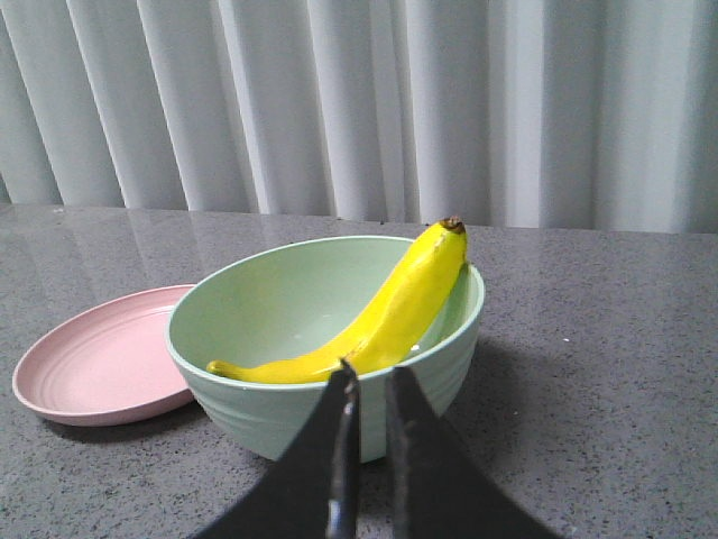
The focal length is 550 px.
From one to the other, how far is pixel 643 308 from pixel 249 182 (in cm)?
59.4

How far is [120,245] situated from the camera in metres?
0.799

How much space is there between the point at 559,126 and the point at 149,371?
504 millimetres

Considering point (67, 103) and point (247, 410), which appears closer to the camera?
point (247, 410)

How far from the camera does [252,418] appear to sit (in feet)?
0.887

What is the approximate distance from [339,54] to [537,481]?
566mm

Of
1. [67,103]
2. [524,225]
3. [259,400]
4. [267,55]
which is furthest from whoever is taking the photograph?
[67,103]

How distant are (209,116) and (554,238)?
53.1 centimetres

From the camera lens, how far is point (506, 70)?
2.124 feet

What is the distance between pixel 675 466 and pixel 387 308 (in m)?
0.190

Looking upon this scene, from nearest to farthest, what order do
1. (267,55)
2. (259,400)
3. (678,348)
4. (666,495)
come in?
(259,400) < (666,495) < (678,348) < (267,55)

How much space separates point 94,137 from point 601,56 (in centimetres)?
78.6

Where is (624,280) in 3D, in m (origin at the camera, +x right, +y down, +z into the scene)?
(0.248, 0.021, 0.527)

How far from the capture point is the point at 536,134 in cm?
64.2

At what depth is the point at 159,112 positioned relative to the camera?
86.9 centimetres

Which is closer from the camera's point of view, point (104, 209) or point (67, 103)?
point (67, 103)

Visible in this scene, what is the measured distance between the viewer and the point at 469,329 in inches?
11.64

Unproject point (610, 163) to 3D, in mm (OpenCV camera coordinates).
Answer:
(290, -110, 647)

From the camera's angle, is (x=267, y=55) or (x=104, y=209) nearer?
(x=267, y=55)

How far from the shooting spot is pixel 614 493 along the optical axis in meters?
0.304

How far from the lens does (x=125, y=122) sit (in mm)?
896

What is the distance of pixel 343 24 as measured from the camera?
27.24 inches

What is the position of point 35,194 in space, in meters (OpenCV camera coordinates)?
(-0.619, -0.119, 1.046)
